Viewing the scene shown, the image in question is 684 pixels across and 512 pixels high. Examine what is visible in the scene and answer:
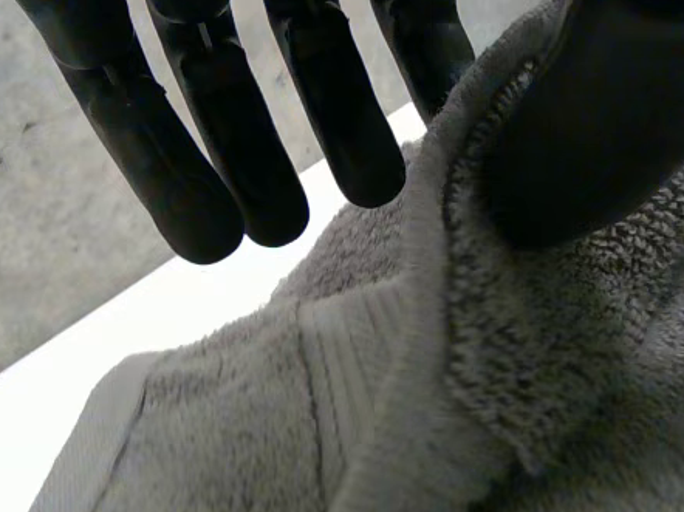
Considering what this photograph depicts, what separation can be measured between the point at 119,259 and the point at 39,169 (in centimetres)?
10.5

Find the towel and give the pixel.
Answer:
(608, 418)

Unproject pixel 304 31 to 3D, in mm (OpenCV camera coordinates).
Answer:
(-9, -52, 141)

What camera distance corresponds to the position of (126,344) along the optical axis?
1.382 feet

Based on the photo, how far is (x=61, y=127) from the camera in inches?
22.19

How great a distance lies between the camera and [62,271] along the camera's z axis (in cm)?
55.6

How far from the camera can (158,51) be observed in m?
0.625

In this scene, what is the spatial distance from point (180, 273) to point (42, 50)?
0.240 m

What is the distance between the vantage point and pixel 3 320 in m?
0.525

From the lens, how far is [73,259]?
22.14 inches

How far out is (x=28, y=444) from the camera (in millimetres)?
348

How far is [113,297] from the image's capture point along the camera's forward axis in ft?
1.898

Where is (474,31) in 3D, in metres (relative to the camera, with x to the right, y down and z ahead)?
(0.213, -0.361, 0.961)
